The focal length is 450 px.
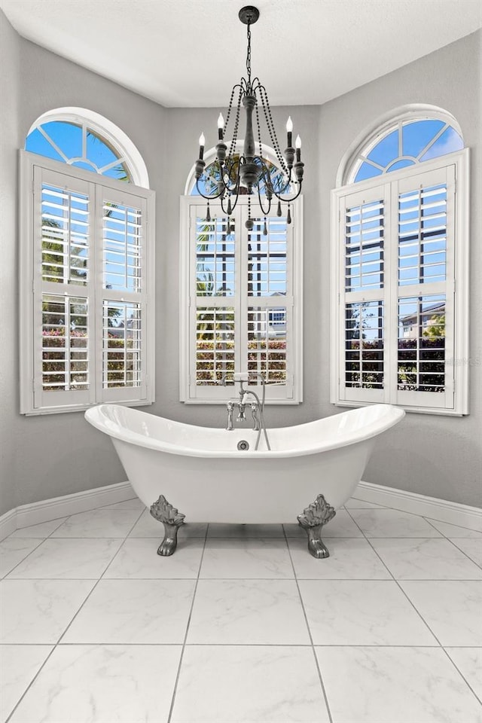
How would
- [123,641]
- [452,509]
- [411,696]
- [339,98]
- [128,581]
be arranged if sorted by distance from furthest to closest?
[339,98] > [452,509] > [128,581] > [123,641] > [411,696]

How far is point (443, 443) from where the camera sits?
2.99 meters

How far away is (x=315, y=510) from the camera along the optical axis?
7.93ft

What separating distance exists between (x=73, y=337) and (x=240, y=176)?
163 cm

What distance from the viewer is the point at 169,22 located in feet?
8.79

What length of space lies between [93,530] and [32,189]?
87.2 inches

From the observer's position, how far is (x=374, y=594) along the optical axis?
2039mm

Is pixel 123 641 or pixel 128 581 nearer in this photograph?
pixel 123 641

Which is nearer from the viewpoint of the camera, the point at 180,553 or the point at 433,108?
the point at 180,553

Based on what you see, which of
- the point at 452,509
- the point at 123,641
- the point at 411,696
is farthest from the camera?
the point at 452,509

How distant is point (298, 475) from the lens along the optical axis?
2.37 meters

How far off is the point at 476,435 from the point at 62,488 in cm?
276

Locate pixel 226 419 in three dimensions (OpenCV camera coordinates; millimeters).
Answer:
(-118, 469, 3590)

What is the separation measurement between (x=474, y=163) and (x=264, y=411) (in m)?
2.24

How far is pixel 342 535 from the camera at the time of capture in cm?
271

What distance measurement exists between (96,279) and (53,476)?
4.59ft

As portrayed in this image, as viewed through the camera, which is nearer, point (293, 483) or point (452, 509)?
point (293, 483)

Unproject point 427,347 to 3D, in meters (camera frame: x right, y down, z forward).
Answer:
(1.26, -0.09, 3.03)

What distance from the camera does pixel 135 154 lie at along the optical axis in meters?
3.51

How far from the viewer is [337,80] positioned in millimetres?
3281

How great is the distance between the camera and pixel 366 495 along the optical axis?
11.1ft

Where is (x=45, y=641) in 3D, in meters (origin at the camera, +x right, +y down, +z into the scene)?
(-0.74, 1.06, 1.70)

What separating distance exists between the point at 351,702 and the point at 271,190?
2.16m
